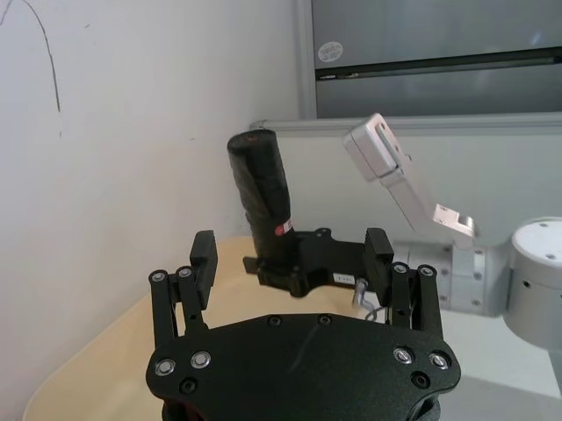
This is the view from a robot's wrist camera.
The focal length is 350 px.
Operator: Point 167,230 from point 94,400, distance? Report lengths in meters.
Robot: Roughly 0.260 m.
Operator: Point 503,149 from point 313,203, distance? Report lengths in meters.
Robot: Roughly 0.381 m.
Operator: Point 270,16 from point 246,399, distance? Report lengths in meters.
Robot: Roughly 0.913 m.
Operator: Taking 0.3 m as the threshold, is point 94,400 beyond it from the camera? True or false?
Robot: True.
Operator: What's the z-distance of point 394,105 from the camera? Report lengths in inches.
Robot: Roughly 38.9 in.
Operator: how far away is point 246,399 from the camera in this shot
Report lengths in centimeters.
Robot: Roughly 9.6 cm.
